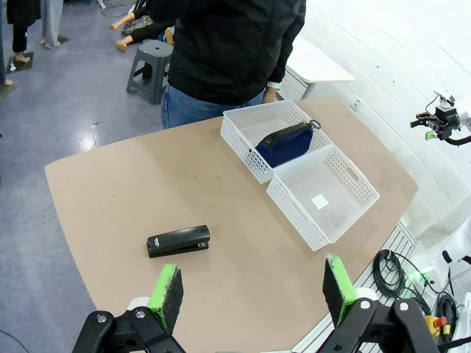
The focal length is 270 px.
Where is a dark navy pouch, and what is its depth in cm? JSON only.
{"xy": [290, 143], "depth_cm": 71.4}
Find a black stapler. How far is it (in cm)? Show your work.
Pixel: (190, 239)
Endpoints: (147, 247), (209, 236)
Apparent size = √((209 - 147)² + (247 - 236)²) = 63 px
Actual size ≈ 11.6 cm
Depth = focal length × actual size / apparent size = 270 × 11.6 / 63 = 49.7 cm
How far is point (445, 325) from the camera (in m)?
0.647
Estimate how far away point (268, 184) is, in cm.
68.3
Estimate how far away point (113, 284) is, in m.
0.415
